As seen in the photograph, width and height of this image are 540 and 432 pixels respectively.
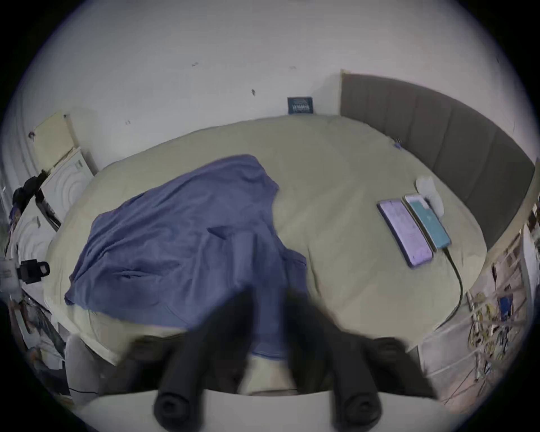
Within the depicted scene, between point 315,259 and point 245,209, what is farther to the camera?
point 245,209

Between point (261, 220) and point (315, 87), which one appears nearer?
point (261, 220)

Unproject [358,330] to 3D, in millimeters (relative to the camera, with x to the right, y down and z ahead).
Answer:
(125, 160, 166)

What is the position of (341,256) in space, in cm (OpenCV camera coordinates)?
(12.0, 6.8, 24.9)

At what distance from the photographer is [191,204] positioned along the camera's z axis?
33.1 cm

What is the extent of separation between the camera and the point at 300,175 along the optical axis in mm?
401

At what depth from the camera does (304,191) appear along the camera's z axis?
1.174 ft

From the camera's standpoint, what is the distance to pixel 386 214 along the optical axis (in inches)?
11.39

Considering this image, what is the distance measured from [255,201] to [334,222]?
0.166 meters

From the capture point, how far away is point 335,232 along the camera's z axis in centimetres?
28.0

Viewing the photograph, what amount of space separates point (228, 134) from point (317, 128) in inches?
17.51

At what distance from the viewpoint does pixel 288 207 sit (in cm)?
33.2

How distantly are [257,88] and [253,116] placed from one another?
194 millimetres

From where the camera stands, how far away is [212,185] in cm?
35.6

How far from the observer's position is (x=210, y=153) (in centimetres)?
57.1

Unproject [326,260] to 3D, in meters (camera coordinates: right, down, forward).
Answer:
(0.094, 0.072, 0.247)

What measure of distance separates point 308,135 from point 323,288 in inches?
23.02

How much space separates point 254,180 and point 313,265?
0.233m

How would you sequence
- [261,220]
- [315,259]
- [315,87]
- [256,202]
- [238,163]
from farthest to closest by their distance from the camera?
[315,87]
[238,163]
[256,202]
[261,220]
[315,259]

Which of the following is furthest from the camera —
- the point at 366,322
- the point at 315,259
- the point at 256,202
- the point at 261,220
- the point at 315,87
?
the point at 315,87

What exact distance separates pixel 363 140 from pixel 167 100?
1.191 metres

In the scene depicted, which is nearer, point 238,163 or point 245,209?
point 245,209

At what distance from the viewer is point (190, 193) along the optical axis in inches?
13.70
